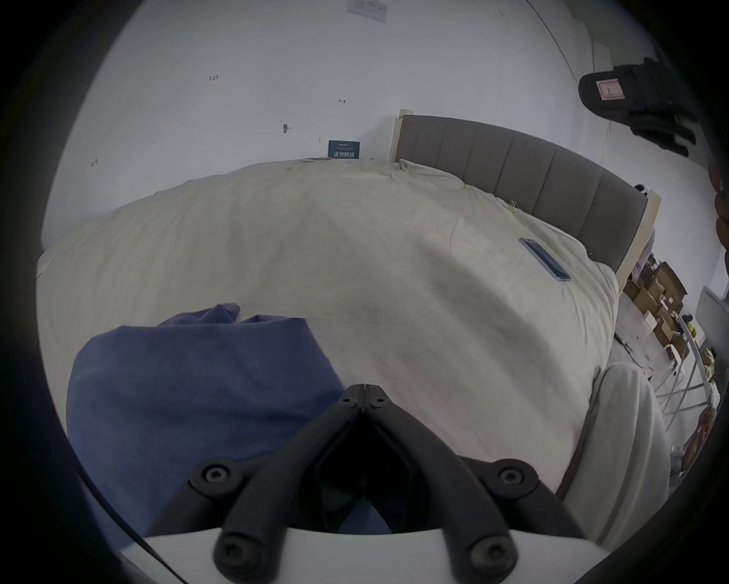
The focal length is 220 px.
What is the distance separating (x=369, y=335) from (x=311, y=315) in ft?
0.18

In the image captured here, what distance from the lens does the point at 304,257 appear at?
0.831ft

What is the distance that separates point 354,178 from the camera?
1.909ft

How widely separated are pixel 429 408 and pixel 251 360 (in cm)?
12.9

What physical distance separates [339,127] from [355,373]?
1132 mm

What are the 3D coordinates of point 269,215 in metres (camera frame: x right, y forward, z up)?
(-0.165, 0.334, 0.134)

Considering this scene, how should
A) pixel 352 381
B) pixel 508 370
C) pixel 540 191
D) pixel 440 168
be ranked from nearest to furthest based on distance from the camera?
pixel 352 381 < pixel 508 370 < pixel 540 191 < pixel 440 168

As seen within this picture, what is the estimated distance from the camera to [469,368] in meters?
0.17

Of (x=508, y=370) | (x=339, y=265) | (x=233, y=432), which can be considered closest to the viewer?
(x=233, y=432)

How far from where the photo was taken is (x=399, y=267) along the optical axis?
0.27m

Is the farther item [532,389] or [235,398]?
[532,389]

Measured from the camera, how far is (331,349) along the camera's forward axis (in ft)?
0.55

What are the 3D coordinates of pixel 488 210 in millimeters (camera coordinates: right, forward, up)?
(348, 516, 232)

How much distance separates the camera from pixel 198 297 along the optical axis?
7.01 inches

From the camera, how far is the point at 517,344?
20.0cm

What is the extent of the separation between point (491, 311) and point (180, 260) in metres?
0.40

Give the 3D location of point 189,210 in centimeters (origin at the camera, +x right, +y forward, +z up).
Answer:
(-38.0, 34.0, 17.7)

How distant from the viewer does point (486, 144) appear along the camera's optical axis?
0.56m

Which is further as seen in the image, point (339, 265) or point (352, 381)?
point (339, 265)

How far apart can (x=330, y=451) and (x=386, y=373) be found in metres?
0.10

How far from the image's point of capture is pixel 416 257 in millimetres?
292

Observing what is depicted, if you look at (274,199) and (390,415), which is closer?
(390,415)

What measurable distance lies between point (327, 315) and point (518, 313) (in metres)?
0.24
